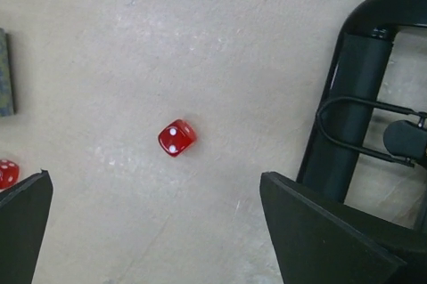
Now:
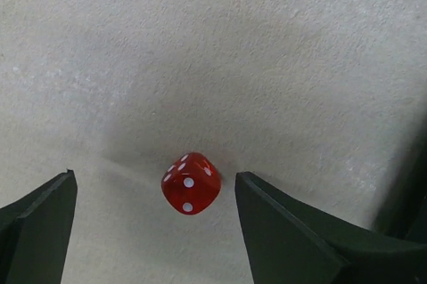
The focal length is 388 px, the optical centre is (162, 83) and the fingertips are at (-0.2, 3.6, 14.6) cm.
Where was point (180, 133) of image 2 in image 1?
[173, 108]
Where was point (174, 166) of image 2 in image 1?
[166, 127]
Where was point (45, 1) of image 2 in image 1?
[101, 29]
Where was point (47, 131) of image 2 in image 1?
[94, 110]
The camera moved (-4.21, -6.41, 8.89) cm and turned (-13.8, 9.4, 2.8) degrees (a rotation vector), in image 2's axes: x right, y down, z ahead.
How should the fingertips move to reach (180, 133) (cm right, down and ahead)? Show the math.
In image 1: (173, 108)
Lens distortion: small
With the camera's turn undone = (173, 108) rotated by (13.8, -9.4, -2.8) degrees = (107, 14)
Disparity in y = 14 - 133 = -119 px
Pixels from centre = 14 - 83 = -69 px
Depth = (focal length × move down - pixels from centre × move ahead) / disparity = (388 × (-6.41) - (-69) × 8.89) / (-119) = (-2487.08 - (-613.41)) / (-119) = -1873.67 / (-119) = 15.7 cm
Right of the camera = (x - centre x) × depth / focal length = (180 - 162) × 15.7 / 388 = 0.7 cm
Down from the camera = (y - centre y) × depth / focal length = (133 - 83) × 15.7 / 388 = 2.0 cm
From the fingertips = (right, down, depth) - fingertips = (0.7, 2.0, 15.7) - (-0.2, 3.6, 14.6) = (0.9, -1.6, 1.1) cm
If I closed now, would that point be between the fingertips? no
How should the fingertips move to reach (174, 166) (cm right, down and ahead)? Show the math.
In image 1: (166, 127)
Lens distortion: small
With the camera's turn undone = (166, 127) rotated by (13.8, -9.4, -2.8) degrees = (101, 34)
Disparity in y = 34 - 166 = -132 px
Pixels from centre = 34 - 83 = -49 px
Depth = (focal length × move down - pixels from centre × move ahead) / disparity = (388 × (-6.41) - (-49) × 8.89) / (-132) = (-2487.08 - (-435.61)) / (-132) = -2051.47 / (-132) = 15.5 cm
Right of the camera = (x - centre x) × depth / focal length = (174 - 162) × 15.5 / 388 = 0.5 cm
Down from the camera = (y - centre y) × depth / focal length = (166 - 83) × 15.5 / 388 = 3.3 cm
From the fingertips = (right, down, depth) - fingertips = (0.5, 3.3, 15.5) - (-0.2, 3.6, 14.6) = (0.7, -0.3, 0.9) cm
If I closed now, would that point be between the fingertips? maybe
